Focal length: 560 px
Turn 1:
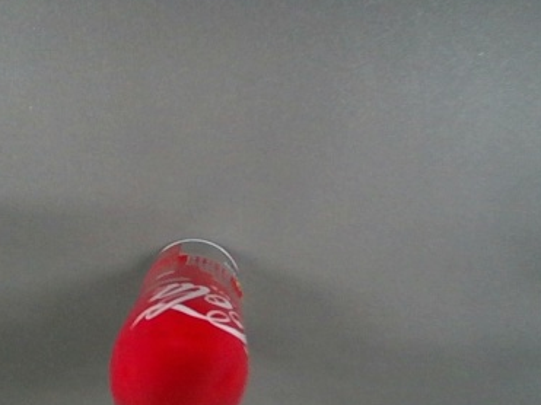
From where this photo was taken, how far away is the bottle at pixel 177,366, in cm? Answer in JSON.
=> {"result_cm": 17.0}
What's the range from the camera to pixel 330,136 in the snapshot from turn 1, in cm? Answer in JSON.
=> {"result_cm": 30.4}
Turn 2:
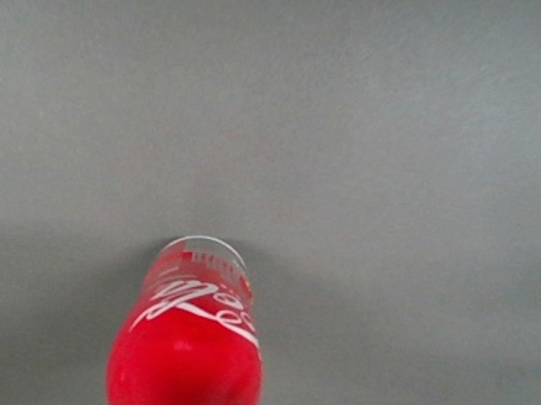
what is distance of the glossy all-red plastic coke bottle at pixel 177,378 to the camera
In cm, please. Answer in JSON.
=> {"result_cm": 15.2}
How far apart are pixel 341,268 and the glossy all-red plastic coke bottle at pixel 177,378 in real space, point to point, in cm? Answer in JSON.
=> {"result_cm": 17.8}
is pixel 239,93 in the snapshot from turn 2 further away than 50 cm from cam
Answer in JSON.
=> {"result": false}
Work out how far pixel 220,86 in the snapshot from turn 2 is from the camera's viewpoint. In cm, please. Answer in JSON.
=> {"result_cm": 29.8}
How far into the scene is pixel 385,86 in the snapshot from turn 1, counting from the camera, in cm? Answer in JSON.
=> {"result_cm": 30.4}
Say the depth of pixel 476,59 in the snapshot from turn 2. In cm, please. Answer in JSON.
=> {"result_cm": 31.2}
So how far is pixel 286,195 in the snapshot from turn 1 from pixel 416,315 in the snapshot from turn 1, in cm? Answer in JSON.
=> {"result_cm": 10.2}
